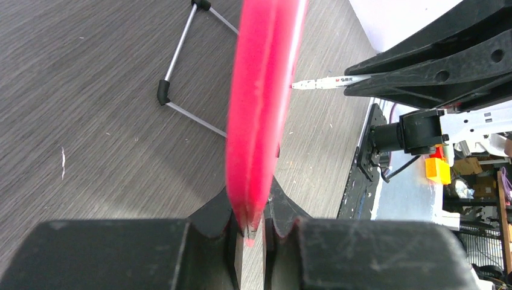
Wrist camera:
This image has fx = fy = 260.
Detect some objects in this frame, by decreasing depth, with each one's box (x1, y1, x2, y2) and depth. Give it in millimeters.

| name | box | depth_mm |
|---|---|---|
| cardboard box | [453, 158, 483, 175] | 4067 |
| cardboard box | [473, 176, 498, 198] | 3753 |
| yellow plastic box | [426, 158, 451, 185] | 851 |

